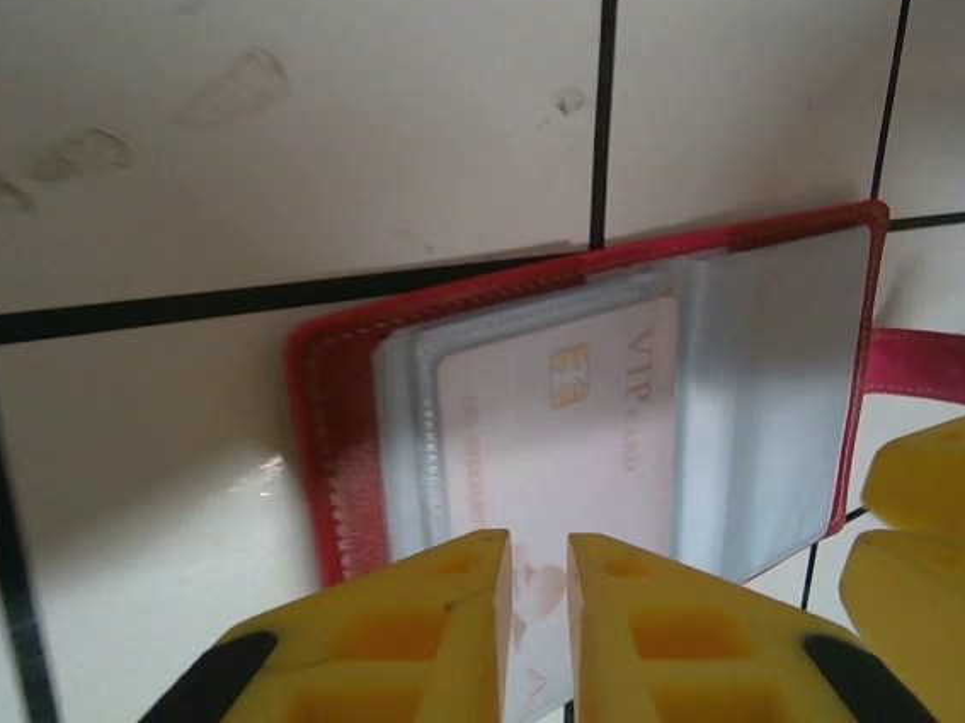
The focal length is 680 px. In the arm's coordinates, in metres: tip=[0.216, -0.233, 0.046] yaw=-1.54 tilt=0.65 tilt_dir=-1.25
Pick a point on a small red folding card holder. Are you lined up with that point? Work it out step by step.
Small red folding card holder: at (337, 419)
Going straight down, the gripper lands at: (441, 479)
Gap right in the image ≈ -0.017 m
Gap up in the image ≈ 0.016 m
Image right, in the arm's axes = (cos(yaw), sin(yaw)) = (cos(-1.54), sin(-1.54)) = (0.031, -1.000)
Image up, in the arm's axes = (-sin(yaw), cos(yaw)) = (1.000, 0.031)
Move = gap right × image right + gap up × image up = -0.017 × (0.031, -1.000) + 0.016 × (1.000, 0.031) = (0.015, 0.017) m
New position = tip + move = (0.216, -0.233) + (0.015, 0.017) = (0.231, -0.216) m
Distance to move = √(0.015² + 0.017²) = 0.023 m
Lined up (within 0.02 m)? 0.023 ≥ 0.02, so no
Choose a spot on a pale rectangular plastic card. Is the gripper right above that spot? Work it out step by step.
Pale rectangular plastic card: at (559, 419)
Going straight down, the gripper lands at: (441, 479)
Gap right in the image ≈ 0.025 m
Gap up in the image ≈ 0.005 m
Image right, in the arm's axes = (cos(yaw), sin(yaw)) = (cos(-1.54), sin(-1.54)) = (0.031, -1.000)
Image up, in the arm's axes = (-sin(yaw), cos(yaw)) = (1.000, 0.031)
Move = gap right × image right + gap up × image up = 0.025 × (0.031, -1.000) + 0.005 × (1.000, 0.031) = (0.006, -0.025) m
New position = tip + move = (0.216, -0.233) + (0.006, -0.025) = (0.222, -0.258) m
Distance to move = √(0.006² + (-0.025)²) = 0.026 m
Lined up (within 0.02 m)? 0.026 ≥ 0.02, so no
